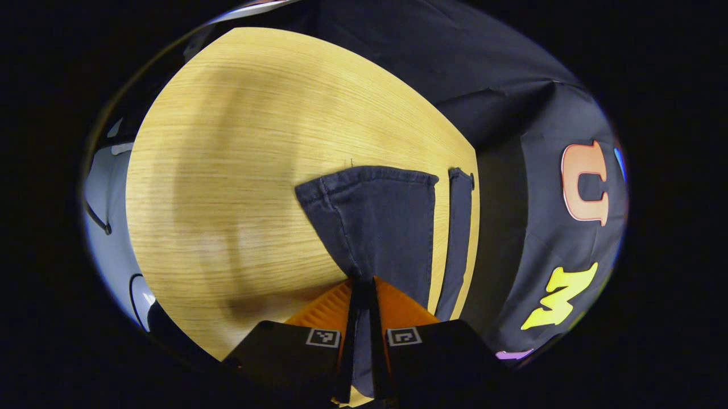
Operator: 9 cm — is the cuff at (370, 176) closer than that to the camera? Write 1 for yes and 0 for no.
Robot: 0
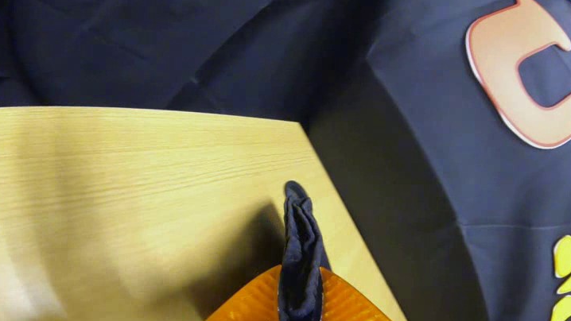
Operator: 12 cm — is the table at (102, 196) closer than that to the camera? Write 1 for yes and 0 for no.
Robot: 0
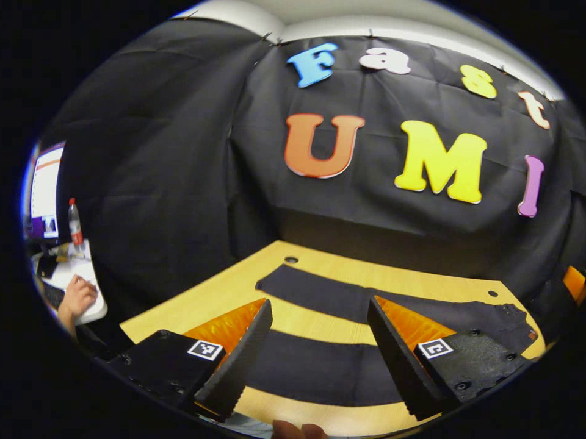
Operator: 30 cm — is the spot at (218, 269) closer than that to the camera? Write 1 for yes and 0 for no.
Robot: 0
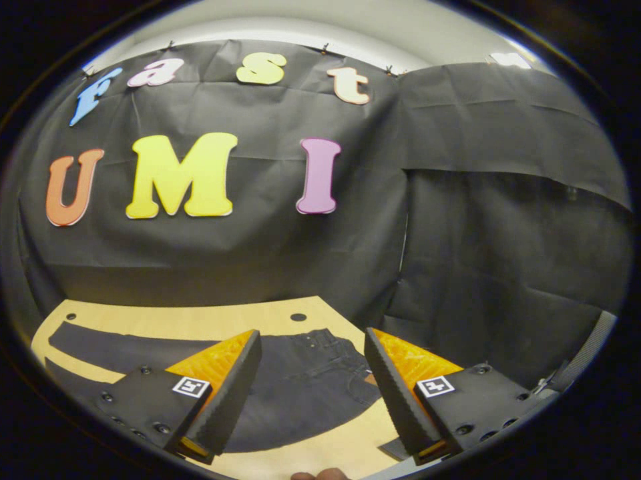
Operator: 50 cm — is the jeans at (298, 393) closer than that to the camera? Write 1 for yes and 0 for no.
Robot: 1
